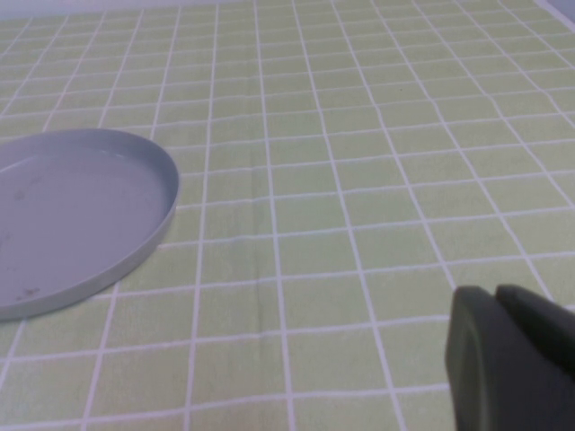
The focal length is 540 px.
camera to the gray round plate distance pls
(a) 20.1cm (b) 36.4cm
(b) 36.4cm
